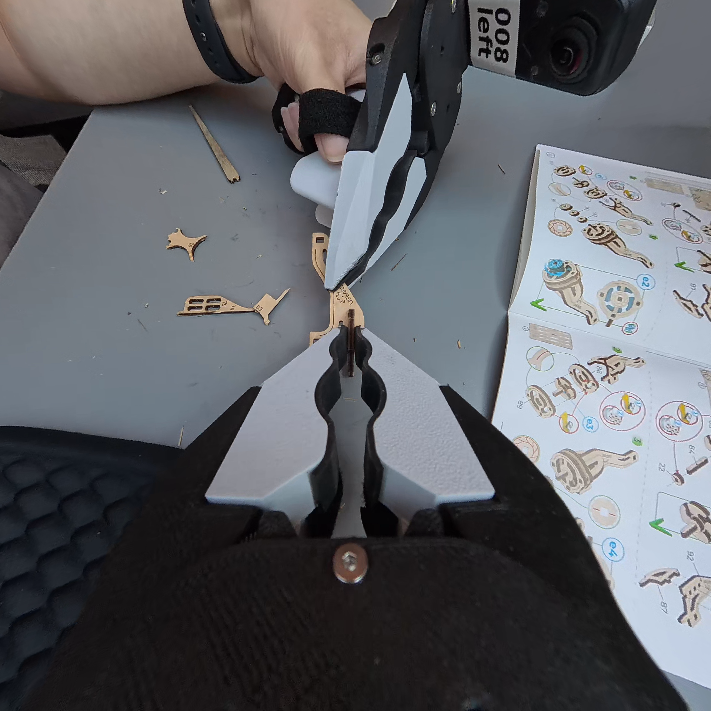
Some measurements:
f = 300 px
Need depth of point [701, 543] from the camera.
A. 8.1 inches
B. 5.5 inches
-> B. 5.5 inches
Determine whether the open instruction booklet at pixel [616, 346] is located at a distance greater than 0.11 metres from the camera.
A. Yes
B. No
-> A. Yes
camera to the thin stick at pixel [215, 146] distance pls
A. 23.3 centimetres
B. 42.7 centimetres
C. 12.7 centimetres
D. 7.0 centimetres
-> A. 23.3 centimetres
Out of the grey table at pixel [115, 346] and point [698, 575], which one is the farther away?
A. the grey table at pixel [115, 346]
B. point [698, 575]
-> A. the grey table at pixel [115, 346]
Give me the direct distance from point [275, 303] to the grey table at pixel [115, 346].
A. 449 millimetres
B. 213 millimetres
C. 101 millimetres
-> C. 101 millimetres
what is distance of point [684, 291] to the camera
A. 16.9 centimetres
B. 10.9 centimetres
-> A. 16.9 centimetres
